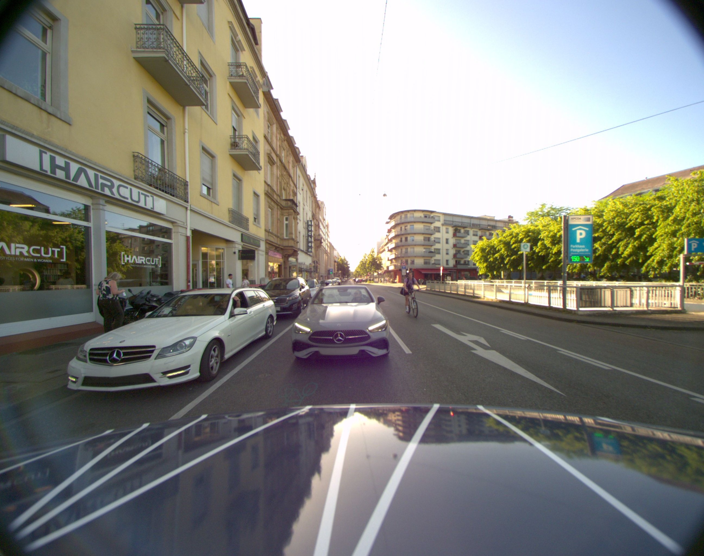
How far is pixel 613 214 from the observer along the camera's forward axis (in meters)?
18.6

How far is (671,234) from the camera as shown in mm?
14468

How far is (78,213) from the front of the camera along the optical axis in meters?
6.51

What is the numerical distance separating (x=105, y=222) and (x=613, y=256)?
29057mm

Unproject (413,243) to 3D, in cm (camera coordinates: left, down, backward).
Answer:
(-1451, -906, -5988)

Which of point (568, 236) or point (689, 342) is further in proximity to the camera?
point (568, 236)

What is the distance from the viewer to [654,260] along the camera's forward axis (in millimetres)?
15001

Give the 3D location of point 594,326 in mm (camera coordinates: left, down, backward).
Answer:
(-7947, 1491, -8149)

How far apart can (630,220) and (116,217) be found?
2937cm

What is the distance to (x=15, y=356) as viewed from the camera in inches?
193

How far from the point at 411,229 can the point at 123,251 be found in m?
55.7

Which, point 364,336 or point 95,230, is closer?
point 364,336

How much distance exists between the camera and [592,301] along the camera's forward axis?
9406 mm

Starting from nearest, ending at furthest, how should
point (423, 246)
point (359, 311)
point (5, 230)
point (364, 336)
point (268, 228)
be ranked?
point (364, 336), point (359, 311), point (5, 230), point (268, 228), point (423, 246)

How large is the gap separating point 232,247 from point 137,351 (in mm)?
11963

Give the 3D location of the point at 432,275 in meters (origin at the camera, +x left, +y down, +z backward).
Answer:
(-20.27, -1.32, -63.26)

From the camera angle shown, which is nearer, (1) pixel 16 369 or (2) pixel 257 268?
(1) pixel 16 369

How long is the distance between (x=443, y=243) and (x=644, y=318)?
189 feet

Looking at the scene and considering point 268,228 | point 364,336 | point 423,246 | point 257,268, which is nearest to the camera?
point 364,336

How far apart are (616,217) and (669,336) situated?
17.3 metres

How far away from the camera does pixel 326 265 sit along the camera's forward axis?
64269mm

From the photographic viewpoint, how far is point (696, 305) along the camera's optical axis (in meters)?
11.8

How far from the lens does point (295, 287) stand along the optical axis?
12.6 metres
